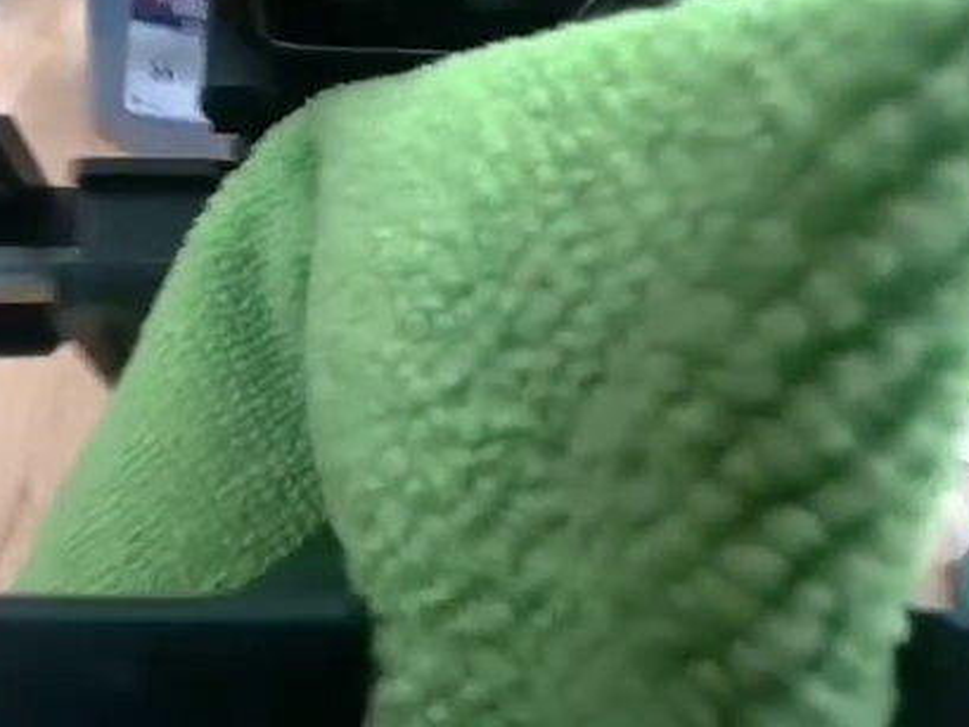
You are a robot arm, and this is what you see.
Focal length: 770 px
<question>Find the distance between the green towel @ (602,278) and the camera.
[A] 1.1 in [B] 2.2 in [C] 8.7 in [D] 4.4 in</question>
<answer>[B] 2.2 in</answer>
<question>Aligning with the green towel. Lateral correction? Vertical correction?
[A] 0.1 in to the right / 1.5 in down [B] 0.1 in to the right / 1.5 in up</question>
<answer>[B] 0.1 in to the right / 1.5 in up</answer>
